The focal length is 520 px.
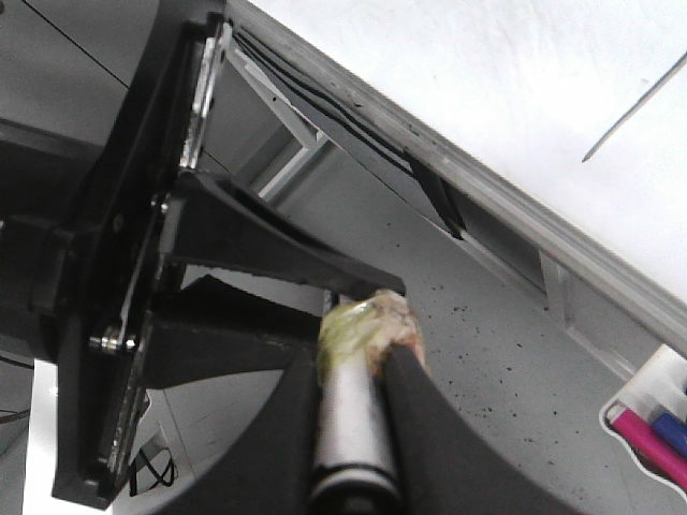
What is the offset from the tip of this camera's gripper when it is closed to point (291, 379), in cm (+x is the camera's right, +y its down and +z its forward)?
(-1.1, -0.7, -2.1)

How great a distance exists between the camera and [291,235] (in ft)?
0.49

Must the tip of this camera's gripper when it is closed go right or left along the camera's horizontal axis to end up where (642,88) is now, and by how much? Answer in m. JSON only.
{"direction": "right", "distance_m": 0.108}

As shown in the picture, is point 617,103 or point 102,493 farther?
point 617,103

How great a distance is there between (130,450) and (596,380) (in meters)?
0.96

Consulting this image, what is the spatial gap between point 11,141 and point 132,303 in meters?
0.05

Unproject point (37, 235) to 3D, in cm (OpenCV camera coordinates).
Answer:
(-7.3, -0.3, 12.5)

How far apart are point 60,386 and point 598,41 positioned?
21.9 centimetres

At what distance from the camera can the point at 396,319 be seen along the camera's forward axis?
0.386ft

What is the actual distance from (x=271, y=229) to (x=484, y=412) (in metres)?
0.97

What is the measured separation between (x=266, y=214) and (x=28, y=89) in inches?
39.83

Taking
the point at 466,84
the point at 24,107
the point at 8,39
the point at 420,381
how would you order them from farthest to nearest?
the point at 24,107 > the point at 8,39 > the point at 466,84 > the point at 420,381

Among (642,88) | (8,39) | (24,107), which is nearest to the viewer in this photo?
(642,88)

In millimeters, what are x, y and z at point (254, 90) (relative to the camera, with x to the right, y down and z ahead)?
(-196, -329, 1115)

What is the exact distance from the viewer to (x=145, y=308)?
15.1 cm

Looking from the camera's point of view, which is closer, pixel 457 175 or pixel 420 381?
pixel 420 381

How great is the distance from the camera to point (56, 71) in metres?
0.95

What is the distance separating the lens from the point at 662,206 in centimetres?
20.5

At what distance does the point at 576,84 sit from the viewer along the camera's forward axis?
21.5 cm

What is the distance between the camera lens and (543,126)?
23.3cm

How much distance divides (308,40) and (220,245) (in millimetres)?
243

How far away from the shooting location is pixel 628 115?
0.667 feet

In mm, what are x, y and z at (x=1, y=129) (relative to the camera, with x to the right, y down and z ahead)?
(-91, -31, 140)

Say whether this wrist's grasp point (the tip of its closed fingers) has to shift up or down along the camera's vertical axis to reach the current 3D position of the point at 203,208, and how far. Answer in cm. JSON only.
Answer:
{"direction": "up", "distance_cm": 4.2}

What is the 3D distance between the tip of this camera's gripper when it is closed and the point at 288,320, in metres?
0.04

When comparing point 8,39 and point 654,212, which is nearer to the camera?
point 654,212

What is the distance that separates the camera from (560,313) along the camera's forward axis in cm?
54.9
